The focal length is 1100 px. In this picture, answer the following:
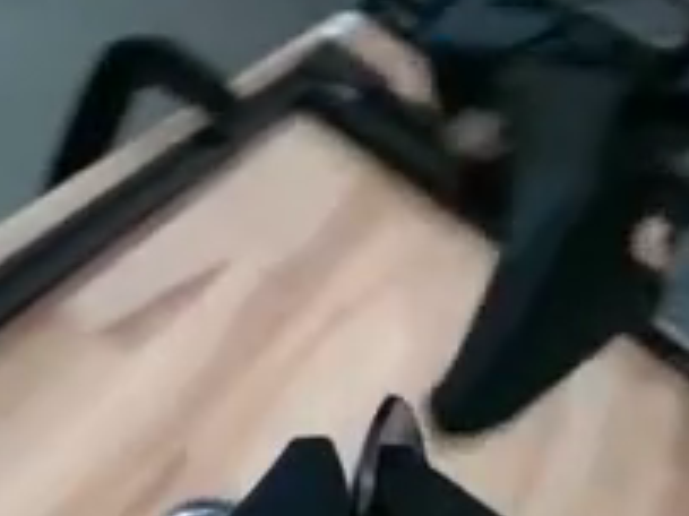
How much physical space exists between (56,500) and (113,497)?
0.082 ft

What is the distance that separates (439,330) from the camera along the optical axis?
25.23 inches

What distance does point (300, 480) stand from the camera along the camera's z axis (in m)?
0.10

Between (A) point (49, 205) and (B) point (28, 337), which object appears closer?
(B) point (28, 337)

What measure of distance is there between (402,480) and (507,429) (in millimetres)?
520

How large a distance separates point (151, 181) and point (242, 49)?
2.09 metres

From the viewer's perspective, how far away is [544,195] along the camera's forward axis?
0.717 feet

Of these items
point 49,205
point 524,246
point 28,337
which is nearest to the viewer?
point 524,246

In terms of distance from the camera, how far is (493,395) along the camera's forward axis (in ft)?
0.65

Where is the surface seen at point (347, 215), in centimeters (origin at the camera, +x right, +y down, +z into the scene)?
(0.1, -2.6, 68.8)

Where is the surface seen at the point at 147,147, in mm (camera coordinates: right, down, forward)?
(-112, -62, 616)

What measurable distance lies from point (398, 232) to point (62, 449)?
30.9 centimetres

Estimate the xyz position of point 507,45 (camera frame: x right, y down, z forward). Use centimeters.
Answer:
(3.5, -4.6, 24.6)

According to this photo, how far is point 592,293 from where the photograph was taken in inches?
8.86

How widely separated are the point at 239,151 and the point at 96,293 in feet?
0.59

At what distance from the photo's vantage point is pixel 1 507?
41.2 cm

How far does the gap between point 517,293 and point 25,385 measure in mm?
312

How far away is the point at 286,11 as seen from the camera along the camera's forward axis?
9.437ft

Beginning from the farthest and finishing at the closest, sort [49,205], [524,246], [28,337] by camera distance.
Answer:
[49,205]
[28,337]
[524,246]

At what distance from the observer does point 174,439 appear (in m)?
0.48

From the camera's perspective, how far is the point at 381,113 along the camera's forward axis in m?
0.78
